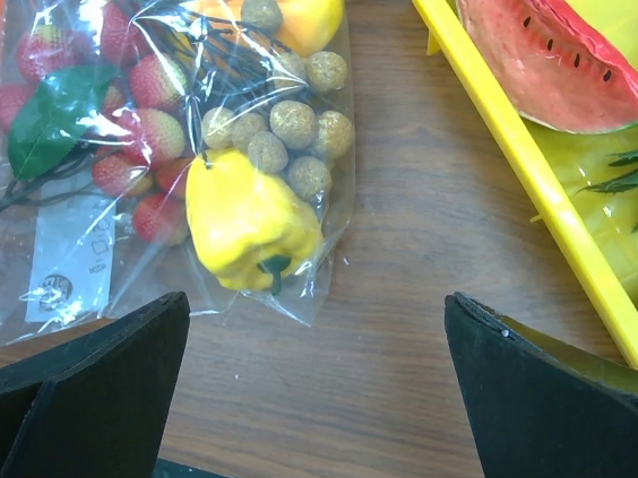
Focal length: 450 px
the white label @ <76, 227> camera range (millimeters) ... 301
the white label @ <76, 227> span (millimeters) ... 88
